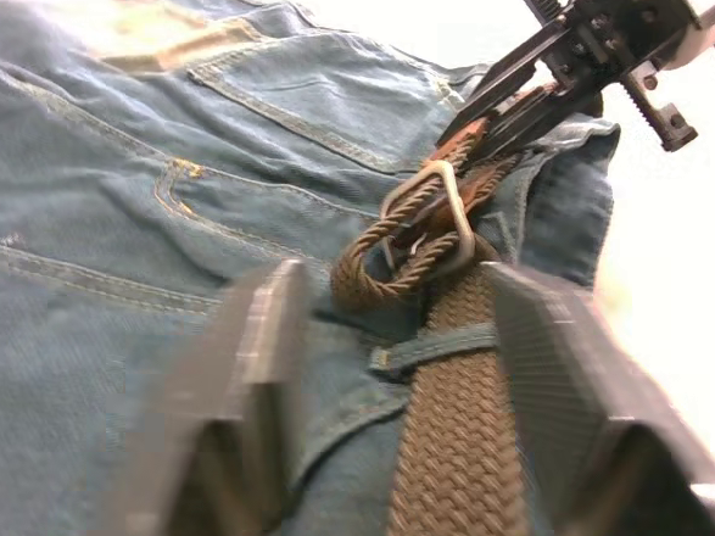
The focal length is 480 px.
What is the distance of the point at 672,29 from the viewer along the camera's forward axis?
0.178m

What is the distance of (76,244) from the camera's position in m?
0.203

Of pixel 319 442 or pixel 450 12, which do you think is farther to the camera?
pixel 450 12

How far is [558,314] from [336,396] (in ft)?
0.355

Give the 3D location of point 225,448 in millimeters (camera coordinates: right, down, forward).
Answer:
(-18, 24, 64)

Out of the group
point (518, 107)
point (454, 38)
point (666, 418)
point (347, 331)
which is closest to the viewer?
point (666, 418)

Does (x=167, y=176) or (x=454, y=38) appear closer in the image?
(x=167, y=176)

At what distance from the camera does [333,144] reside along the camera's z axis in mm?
294

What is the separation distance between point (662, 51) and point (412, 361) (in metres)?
0.157

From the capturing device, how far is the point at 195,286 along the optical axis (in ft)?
0.647

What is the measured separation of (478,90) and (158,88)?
0.200 meters

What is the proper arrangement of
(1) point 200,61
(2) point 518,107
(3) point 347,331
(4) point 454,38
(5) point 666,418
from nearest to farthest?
(5) point 666,418
(3) point 347,331
(2) point 518,107
(1) point 200,61
(4) point 454,38

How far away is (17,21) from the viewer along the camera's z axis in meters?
0.341

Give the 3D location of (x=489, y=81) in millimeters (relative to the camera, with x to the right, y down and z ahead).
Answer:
(62, -88, 225)

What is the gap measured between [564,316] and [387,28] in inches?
17.58

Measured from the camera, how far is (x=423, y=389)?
0.525 ft

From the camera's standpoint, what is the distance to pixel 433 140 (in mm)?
313

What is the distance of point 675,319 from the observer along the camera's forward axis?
0.749ft

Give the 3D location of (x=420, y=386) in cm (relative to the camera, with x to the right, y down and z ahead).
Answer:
(2.1, 4.0, 16.2)

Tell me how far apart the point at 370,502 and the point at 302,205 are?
0.465 ft

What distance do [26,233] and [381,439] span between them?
0.566ft

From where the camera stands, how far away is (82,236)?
206mm
